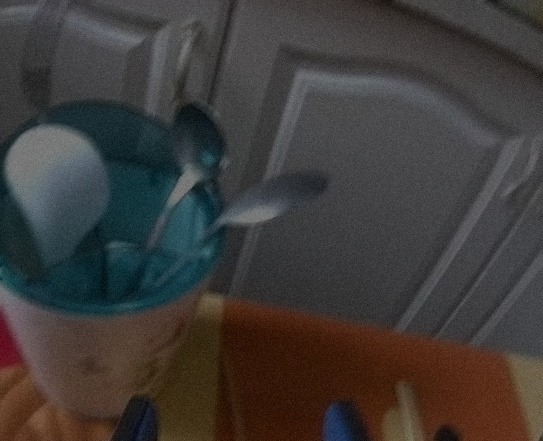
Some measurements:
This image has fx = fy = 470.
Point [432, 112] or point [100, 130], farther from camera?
Point [432, 112].
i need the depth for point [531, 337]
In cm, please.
77.7 centimeters.
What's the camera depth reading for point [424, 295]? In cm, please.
71.6 centimeters.
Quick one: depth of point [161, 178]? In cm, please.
26.0 centimeters.
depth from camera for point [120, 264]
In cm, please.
22.4 centimeters.
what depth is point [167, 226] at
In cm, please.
25.4 centimeters.
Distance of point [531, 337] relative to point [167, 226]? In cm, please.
78.6 centimeters.
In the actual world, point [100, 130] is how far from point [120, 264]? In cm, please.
7.8 centimeters.
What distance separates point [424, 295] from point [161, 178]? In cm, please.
56.5 centimeters.
